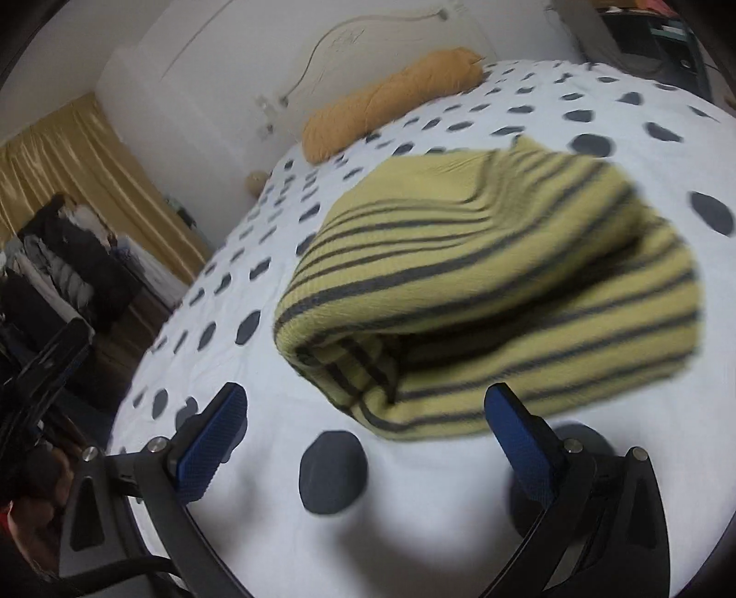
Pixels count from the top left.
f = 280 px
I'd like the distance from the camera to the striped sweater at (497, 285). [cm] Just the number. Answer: 10.7
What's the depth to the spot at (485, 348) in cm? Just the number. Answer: 14.8
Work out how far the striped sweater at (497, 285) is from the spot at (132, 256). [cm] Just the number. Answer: 172.6
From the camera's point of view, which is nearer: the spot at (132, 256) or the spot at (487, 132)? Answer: spot at (487, 132)
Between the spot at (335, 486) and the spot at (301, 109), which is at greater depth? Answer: spot at (301, 109)
